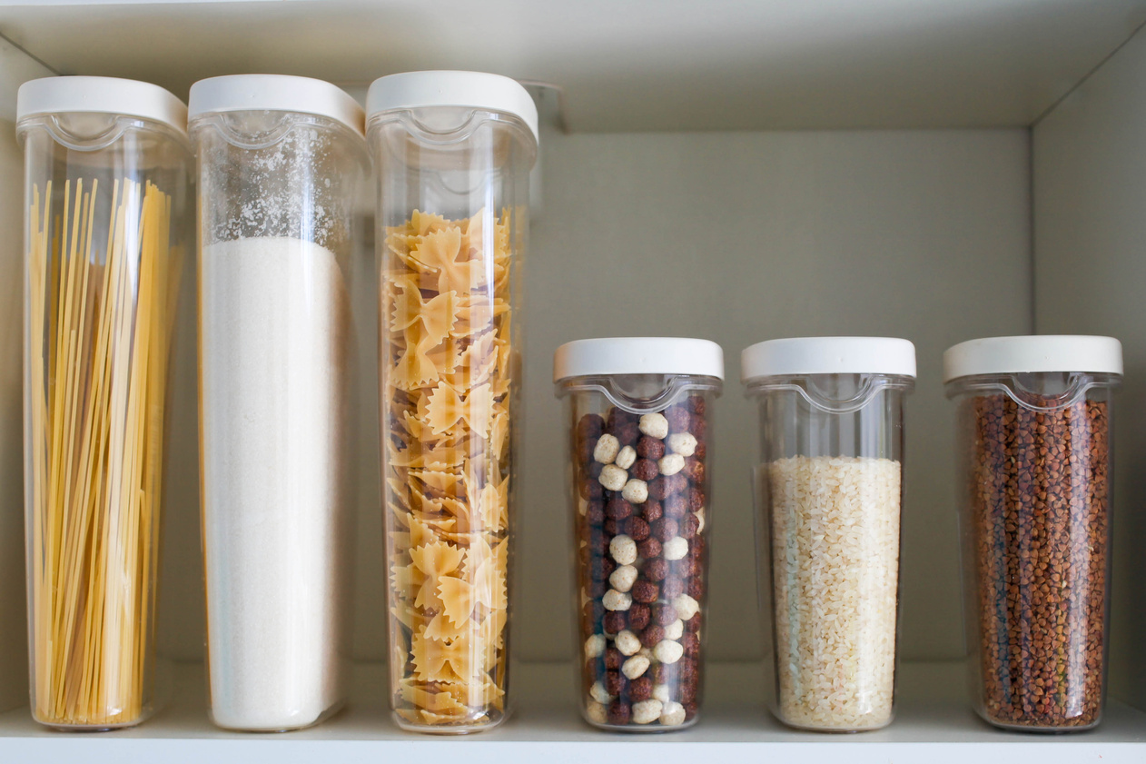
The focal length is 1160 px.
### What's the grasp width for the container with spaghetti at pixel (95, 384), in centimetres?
6.7 cm

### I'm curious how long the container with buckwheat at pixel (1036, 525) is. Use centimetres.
17.9 cm

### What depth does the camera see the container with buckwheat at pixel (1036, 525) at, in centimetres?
52.6 cm

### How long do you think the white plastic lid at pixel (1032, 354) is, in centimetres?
8.1 cm

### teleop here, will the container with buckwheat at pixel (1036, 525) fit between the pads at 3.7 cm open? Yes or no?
no

